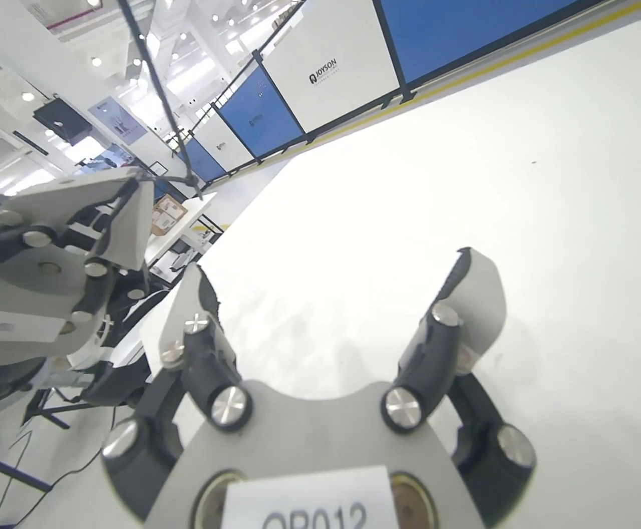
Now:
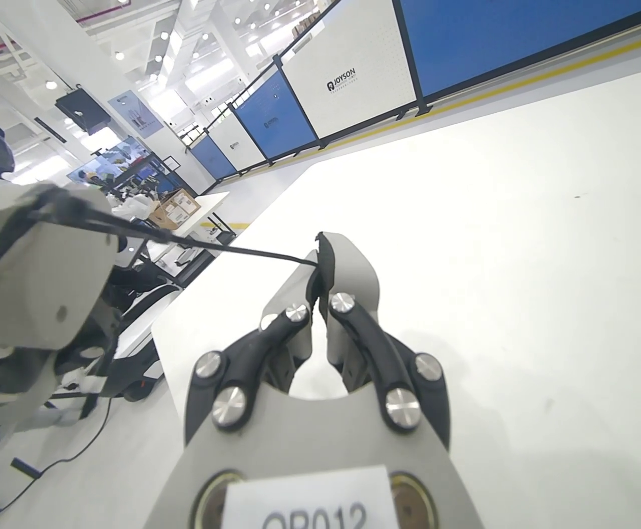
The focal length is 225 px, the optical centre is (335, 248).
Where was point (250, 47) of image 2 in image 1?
[230, 45]
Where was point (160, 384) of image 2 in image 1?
hidden
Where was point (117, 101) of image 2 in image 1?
[97, 109]
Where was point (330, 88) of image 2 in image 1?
[313, 80]
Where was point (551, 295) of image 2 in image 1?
[506, 256]
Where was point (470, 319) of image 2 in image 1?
[434, 287]
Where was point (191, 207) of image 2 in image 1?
[178, 212]
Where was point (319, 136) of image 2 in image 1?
[306, 131]
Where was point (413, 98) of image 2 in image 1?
[397, 85]
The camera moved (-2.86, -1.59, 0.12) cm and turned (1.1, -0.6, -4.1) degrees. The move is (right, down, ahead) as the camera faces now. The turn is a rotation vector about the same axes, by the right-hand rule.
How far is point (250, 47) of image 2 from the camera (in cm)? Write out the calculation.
In image 1: (230, 45)
Lens distortion: small
With the camera's turn undone = (230, 45) rotated by (-1.1, 0.6, 4.1) degrees = (249, 47)
Shift in x = 249 - 250 = -1 px, too small to triangulate
Estimated depth ≈ 388.9 cm
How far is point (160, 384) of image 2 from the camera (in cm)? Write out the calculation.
In image 1: hidden, so can't triangulate
Estimated depth ≈ 123.0 cm
